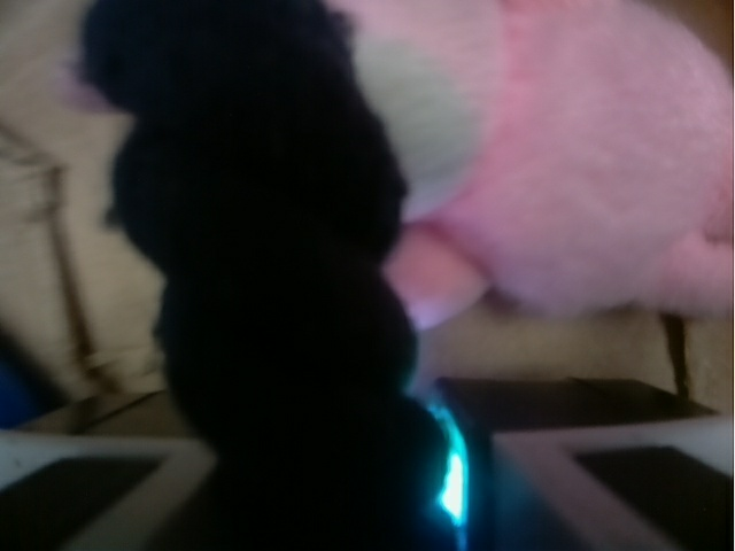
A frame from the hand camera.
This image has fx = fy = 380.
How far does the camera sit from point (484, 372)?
7.5 centimetres
